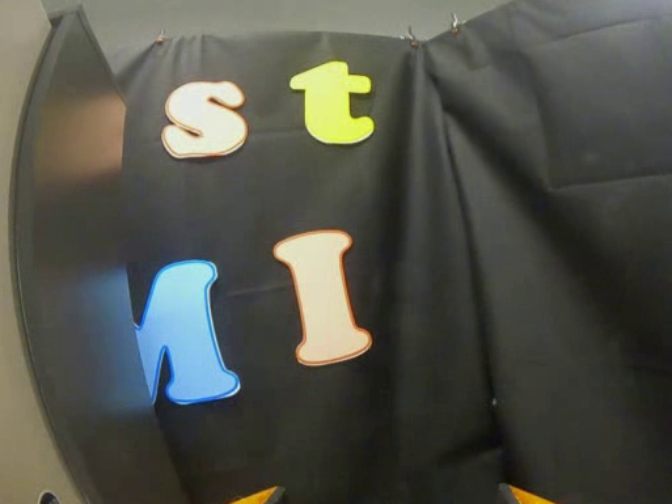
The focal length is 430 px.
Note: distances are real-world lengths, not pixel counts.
Prompt: How much is the distance from the spot at pixel (388, 471) to the spot at pixel (592, 161)?
Response: 0.842 m.

Prompt: the depth at the spot at pixel (503, 267)?
Response: 0.755 m.

Prompt: Please report the distance between the lens and the spot at pixel (142, 445).
Response: 0.454 m.

Prompt: please estimate depth for the spot at pixel (138, 177)
Response: 0.782 m.

Prompt: What's the camera's distance to the spot at pixel (233, 114)?
Response: 0.875 m.

Prompt: Tell me how far into the scene the spot at pixel (592, 161) sits, measured from the camera.
Response: 0.619 m.

